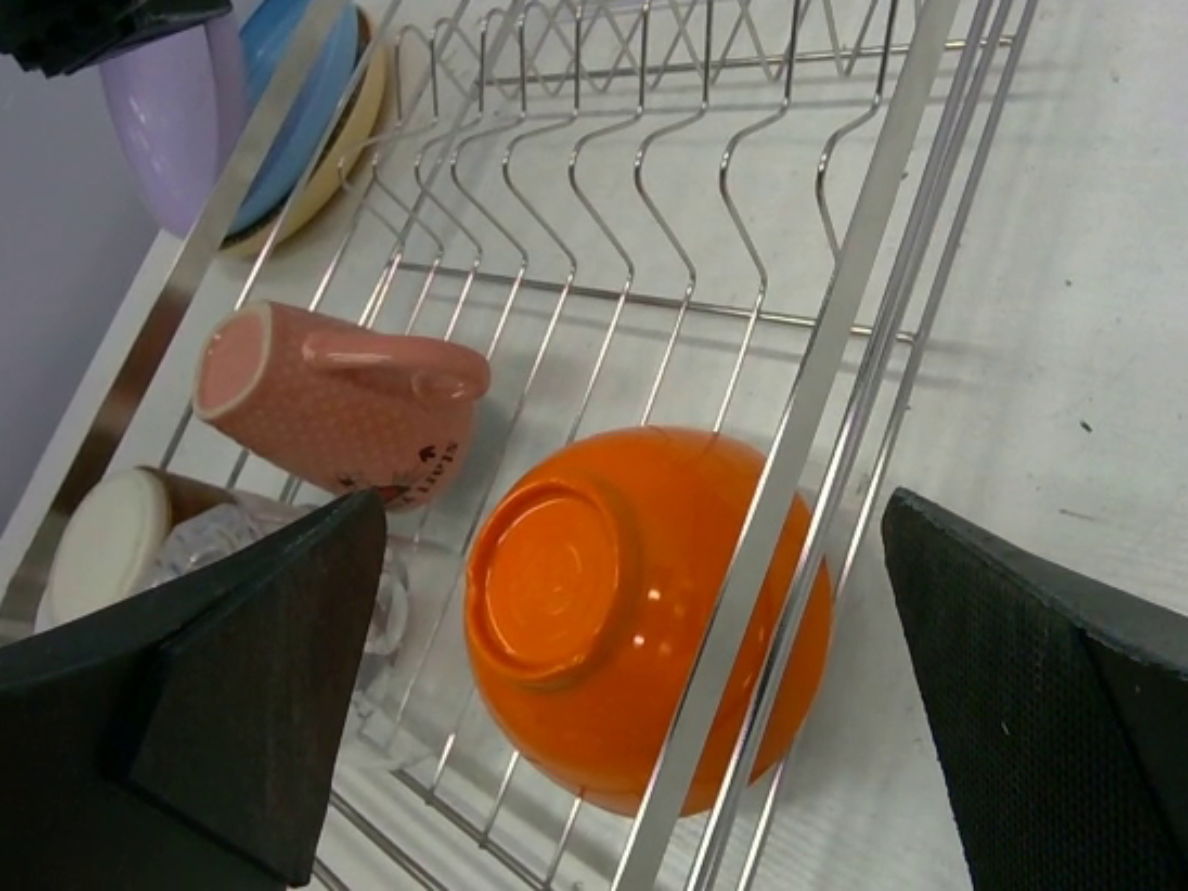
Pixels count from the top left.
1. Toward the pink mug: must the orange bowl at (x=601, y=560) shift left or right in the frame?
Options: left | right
left
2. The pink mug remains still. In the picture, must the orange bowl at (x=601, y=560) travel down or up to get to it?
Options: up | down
up
